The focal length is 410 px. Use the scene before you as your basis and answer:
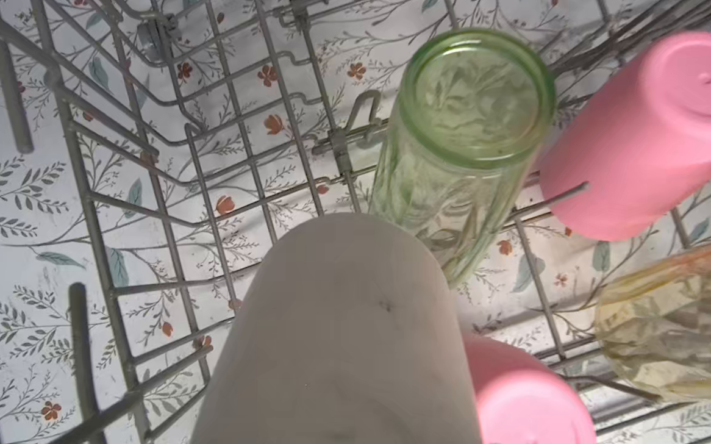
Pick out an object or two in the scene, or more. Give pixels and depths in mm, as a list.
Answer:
- beige cup (338, 352): 82 mm

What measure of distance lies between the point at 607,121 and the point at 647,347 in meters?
0.126

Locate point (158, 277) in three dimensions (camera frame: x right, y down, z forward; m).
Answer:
(-0.159, 0.042, 0.322)

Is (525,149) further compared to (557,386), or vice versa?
(557,386)

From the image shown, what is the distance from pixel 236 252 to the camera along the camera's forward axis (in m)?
0.326

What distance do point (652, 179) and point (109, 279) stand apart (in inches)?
10.46

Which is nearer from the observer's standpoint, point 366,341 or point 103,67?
point 366,341

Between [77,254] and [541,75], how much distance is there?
34.6 centimetres

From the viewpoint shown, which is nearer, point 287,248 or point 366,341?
point 366,341

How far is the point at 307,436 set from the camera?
6.9 centimetres

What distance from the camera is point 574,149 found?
25.6cm

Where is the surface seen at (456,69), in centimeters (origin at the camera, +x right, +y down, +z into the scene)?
(4.0, -5.7, 16.8)

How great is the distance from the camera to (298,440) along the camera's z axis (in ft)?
0.224

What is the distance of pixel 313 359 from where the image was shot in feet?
0.262

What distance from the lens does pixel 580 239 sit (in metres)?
0.338

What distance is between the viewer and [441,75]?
167 mm

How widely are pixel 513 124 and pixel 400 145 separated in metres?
0.043

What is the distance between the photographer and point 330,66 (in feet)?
1.140
